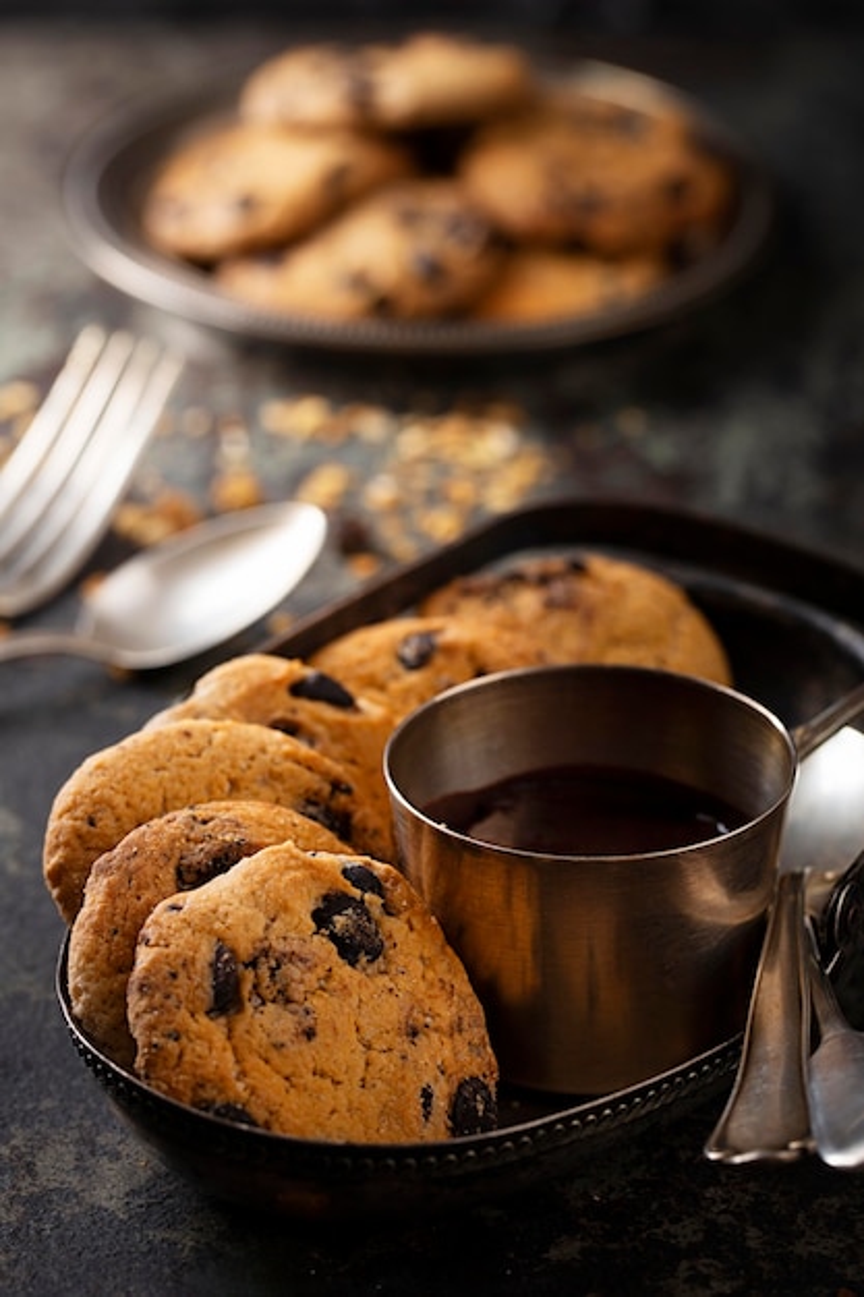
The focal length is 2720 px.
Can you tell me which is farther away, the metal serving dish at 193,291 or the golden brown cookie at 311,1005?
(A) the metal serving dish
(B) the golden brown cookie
A
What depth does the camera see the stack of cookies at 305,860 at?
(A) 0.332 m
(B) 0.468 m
B
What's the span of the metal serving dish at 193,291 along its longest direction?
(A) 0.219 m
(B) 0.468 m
A
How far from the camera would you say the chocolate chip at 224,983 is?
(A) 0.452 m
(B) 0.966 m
A
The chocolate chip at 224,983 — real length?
0.012 m
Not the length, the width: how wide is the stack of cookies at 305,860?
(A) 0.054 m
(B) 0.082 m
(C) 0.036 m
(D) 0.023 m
B
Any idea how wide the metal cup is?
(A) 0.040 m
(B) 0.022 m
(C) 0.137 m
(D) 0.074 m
D
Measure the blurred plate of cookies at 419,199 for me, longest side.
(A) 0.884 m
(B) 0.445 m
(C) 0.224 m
C
